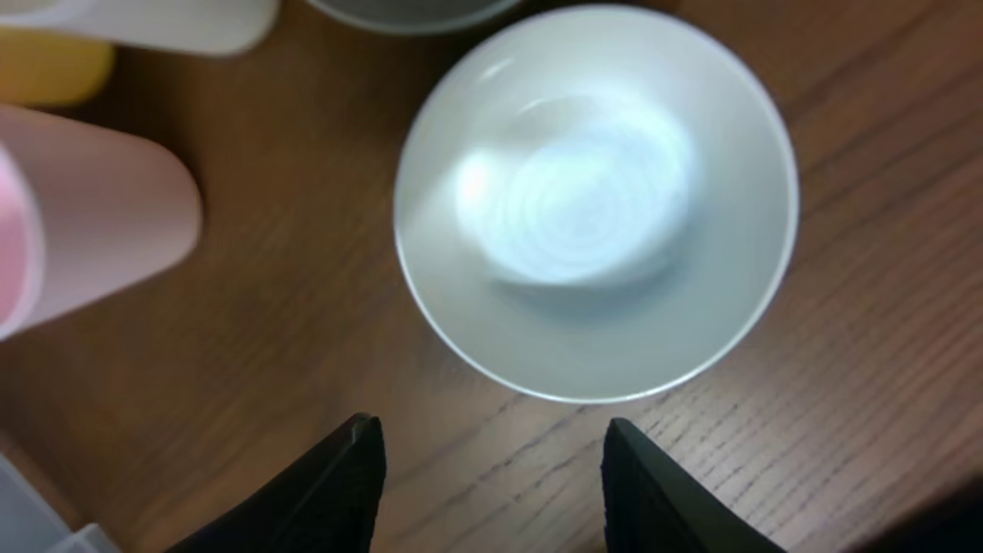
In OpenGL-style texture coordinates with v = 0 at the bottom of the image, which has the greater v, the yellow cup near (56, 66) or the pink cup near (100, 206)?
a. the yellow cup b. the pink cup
a.
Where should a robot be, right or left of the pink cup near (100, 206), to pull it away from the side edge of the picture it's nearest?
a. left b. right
b.
